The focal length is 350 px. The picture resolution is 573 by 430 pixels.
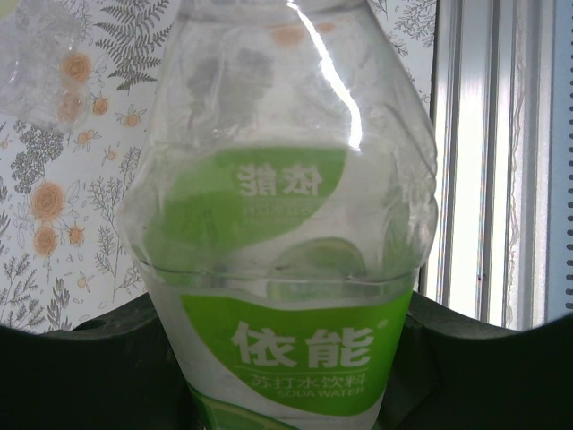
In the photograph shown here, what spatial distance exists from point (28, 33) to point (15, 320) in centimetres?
32.3

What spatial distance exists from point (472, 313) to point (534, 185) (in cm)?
11.4

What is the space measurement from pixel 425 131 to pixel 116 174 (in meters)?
0.300

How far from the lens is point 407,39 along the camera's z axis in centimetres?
31.2

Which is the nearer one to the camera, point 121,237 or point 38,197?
point 121,237

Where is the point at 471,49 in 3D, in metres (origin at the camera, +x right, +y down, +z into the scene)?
(0.163, -0.144, 0.300)

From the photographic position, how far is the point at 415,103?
0.304 m

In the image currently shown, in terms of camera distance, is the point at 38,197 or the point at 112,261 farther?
the point at 38,197

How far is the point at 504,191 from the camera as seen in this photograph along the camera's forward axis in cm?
28.3

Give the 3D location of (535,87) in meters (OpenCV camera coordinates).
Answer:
(0.209, -0.106, 0.286)

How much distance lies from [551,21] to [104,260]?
1.498 ft

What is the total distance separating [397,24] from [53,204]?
0.387 metres

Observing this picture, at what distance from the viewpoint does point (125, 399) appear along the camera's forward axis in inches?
2.20

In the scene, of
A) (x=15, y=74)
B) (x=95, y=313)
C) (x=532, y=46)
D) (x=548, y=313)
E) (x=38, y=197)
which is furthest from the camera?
(x=15, y=74)

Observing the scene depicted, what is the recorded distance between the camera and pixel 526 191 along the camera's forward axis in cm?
27.9

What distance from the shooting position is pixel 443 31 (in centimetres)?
30.7

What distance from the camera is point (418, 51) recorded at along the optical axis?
309 mm

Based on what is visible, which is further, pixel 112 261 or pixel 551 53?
pixel 112 261

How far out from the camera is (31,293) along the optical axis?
363 mm

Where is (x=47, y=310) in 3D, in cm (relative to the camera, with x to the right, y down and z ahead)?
(-24.3, 9.7, 35.7)

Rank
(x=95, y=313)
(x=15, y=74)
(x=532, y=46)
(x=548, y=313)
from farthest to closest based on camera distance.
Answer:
(x=15, y=74), (x=95, y=313), (x=532, y=46), (x=548, y=313)

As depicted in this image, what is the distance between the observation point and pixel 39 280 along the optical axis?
362 mm

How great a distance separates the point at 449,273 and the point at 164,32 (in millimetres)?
363
